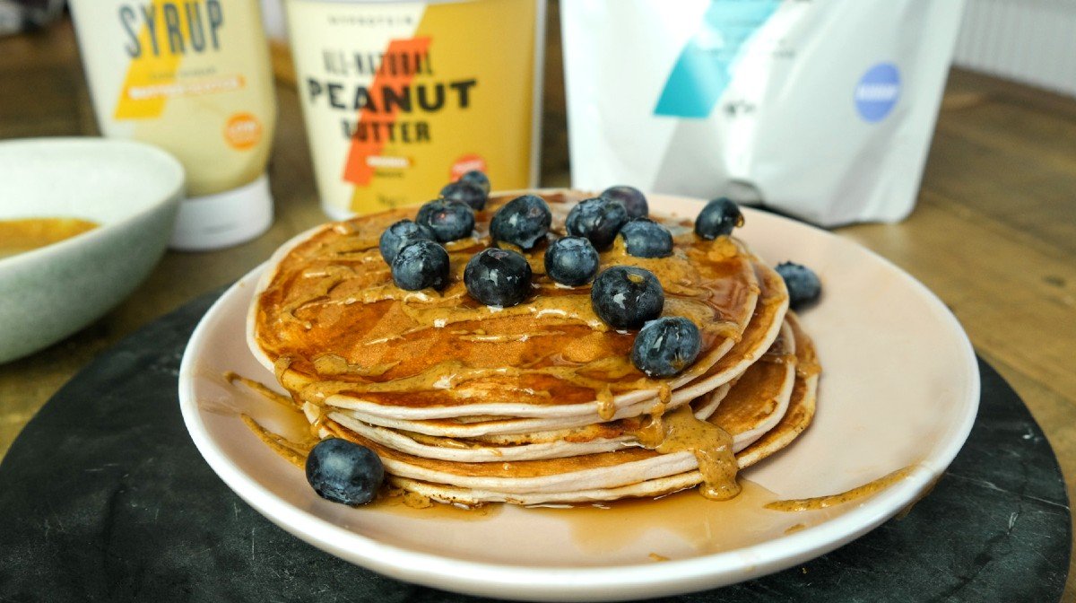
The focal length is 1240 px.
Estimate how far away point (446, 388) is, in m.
0.30
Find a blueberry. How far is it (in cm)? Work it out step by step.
Location: (344, 472)
Endpoints: (307, 458), (380, 485)
Size in pixels = sqrt((380 - 307)^2 + (485 - 458)^2) = 78 px
True size ≈ 1.8 cm
Depth = focal length * true size / size in pixels = 1240 * 1.8 / 78 = 28.6 cm
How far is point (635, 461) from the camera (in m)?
0.29
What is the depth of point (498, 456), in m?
0.29
